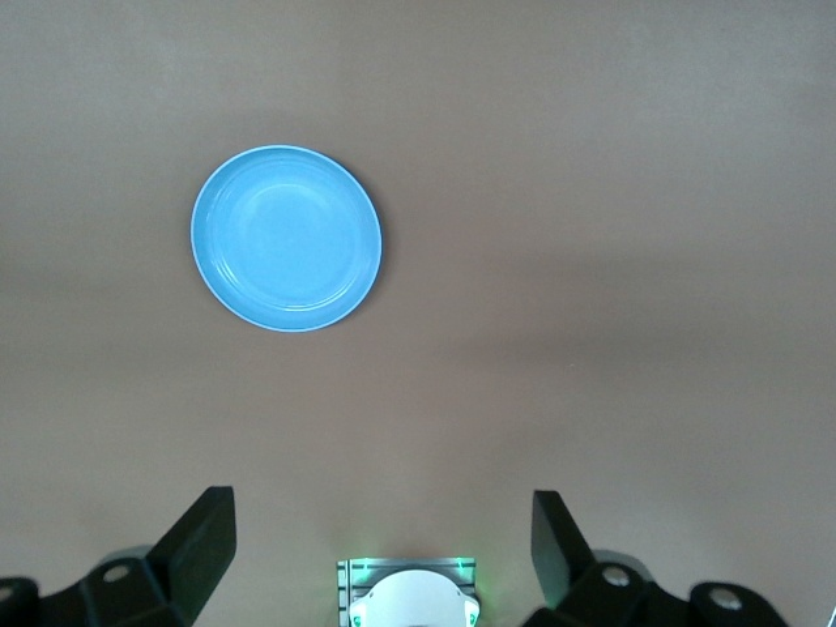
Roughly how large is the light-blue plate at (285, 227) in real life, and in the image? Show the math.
Real size ≈ 19.9 cm
Opposite edges: (191, 238), (380, 238)
Apparent size = 380 − 191 = 189 px
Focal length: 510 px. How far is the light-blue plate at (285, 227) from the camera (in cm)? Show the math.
Distance from the camera = focal length × real size / apparent size = 510 × 19.9 / 189 = 53.7 cm
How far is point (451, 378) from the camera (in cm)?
61.5
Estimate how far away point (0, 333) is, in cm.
57.5
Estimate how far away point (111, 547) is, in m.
0.675
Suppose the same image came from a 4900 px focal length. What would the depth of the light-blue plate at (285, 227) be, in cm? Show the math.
Distance from the camera = focal length × real size / apparent size = 4900 × 19.9 / 189 = 515.9 cm
